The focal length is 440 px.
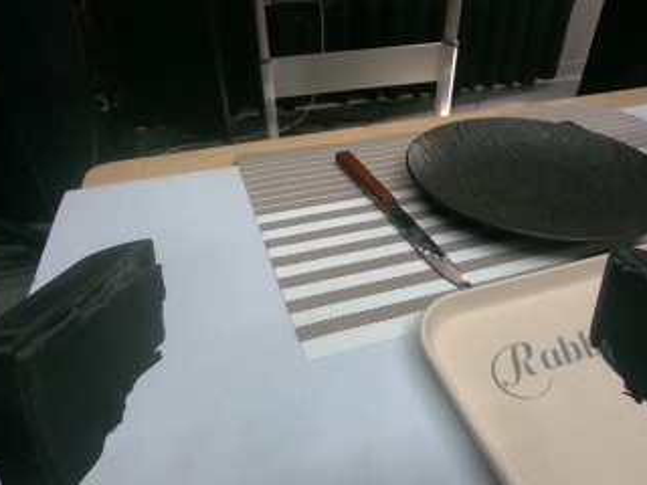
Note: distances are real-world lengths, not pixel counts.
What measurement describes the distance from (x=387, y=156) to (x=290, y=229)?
0.148 meters

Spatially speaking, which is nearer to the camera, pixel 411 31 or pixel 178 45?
pixel 178 45

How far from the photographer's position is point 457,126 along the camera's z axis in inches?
16.95

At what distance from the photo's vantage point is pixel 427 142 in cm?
40.1

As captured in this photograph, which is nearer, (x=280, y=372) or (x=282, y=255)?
(x=280, y=372)

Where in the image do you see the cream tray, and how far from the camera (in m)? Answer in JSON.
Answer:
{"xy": [532, 403], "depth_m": 0.205}

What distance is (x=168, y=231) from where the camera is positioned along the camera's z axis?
0.337 m

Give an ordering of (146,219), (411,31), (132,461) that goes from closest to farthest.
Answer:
1. (132,461)
2. (146,219)
3. (411,31)

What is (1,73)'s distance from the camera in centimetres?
109.0

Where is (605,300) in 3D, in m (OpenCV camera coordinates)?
(0.053, 0.011, 0.081)

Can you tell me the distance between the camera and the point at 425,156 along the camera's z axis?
15.11 inches

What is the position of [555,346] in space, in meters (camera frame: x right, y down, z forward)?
(0.124, 0.056, 0.231)

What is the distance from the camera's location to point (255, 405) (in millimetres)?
214

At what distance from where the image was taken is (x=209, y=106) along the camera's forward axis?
1.684 metres

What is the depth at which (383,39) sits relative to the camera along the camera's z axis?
82.52 inches

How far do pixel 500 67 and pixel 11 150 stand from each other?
7.546ft

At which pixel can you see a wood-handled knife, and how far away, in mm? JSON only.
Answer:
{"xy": [399, 215], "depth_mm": 337}

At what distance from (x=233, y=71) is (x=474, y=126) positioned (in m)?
1.875

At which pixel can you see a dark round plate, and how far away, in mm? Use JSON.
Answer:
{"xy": [544, 174], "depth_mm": 370}

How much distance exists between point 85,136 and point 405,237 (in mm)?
1310
